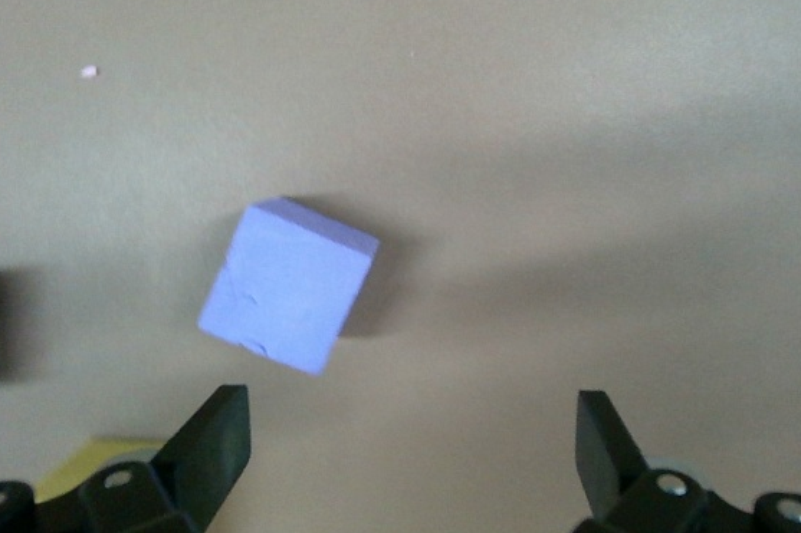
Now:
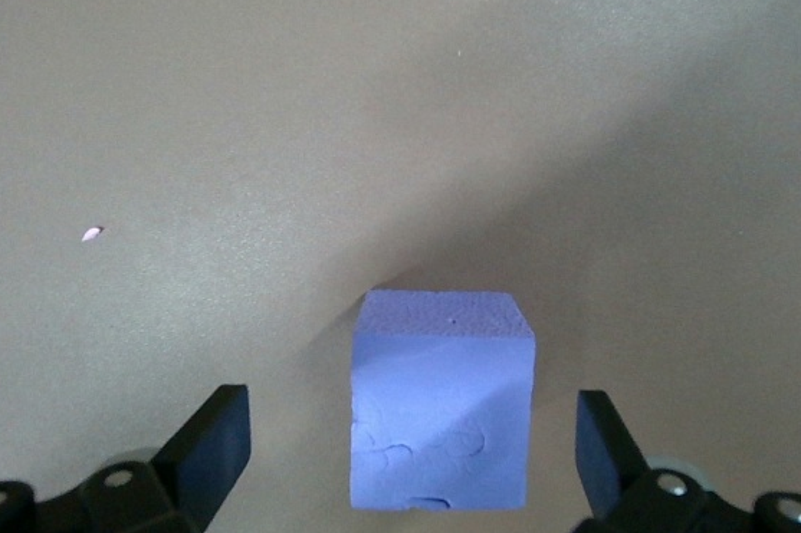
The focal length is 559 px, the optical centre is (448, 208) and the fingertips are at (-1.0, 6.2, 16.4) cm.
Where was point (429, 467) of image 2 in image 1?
[263, 319]
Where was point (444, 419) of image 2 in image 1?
[287, 290]
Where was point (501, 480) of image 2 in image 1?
[309, 348]
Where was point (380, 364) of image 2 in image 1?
[259, 234]
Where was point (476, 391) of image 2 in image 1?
[317, 279]
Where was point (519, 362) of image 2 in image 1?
[354, 271]
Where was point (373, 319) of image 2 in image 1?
[268, 205]
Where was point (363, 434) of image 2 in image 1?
[226, 278]
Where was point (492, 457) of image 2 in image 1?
[310, 330]
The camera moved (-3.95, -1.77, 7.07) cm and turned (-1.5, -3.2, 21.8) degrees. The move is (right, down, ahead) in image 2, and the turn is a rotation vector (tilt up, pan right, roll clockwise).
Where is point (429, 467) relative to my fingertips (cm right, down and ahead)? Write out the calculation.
Match in image 1: (263, 319)
Lens distortion: small
With the camera's turn undone = (263, 319) rotated by (1.5, 3.2, -21.8) degrees = (348, 356)
Parallax in y = 356 - 467 = -111 px
Pixels from centre = 356 - 208 = 148 px
Depth = (focal length * move down - pixels from centre * move ahead) / parallax = (559 * (-1.77) - 148 * 7.07) / (-111) = (-989.43 - 1046.36) / (-111) = -2035.79 / (-111) = 18.3 cm
Right of the camera = (x - centre x) * depth / focal length = (429 - 448) * 18.3 / 559 = -0.6 cm
Down from the camera = (y - centre y) * depth / focal length = (467 - 208) * 18.3 / 559 = 8.5 cm
From the fingertips = (right, down, depth) - fingertips = (-0.6, 8.5, 18.3) - (-1.0, 6.2, 16.4) = (0.4, 2.3, 1.9) cm
Between the fingers? no
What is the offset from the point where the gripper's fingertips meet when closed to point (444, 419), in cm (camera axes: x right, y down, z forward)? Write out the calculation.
Match in image 1: (287, 290)
Lens distortion: small
With the camera's turn undone = (287, 290) rotated by (1.5, 3.2, -21.8) degrees = (359, 322)
Parallax in y = 322 - 419 = -97 px
Pixels from centre = 322 - 208 = 114 px
Depth = (focal length * move down - pixels from centre * move ahead) / parallax = (559 * (-1.77) - 114 * 7.07) / (-97) = (-989.43 - 805.98) / (-97) = -1795.41 / (-97) = 18.5 cm
Right of the camera = (x - centre x) * depth / focal length = (444 - 448) * 18.5 / 559 = -0.1 cm
Down from the camera = (y - centre y) * depth / focal length = (419 - 208) * 18.5 / 559 = 7.0 cm
From the fingertips = (right, down, depth) - fingertips = (-0.1, 7.0, 18.5) - (-1.0, 6.2, 16.4) = (0.9, 0.8, 2.1) cm
Between the fingers? no
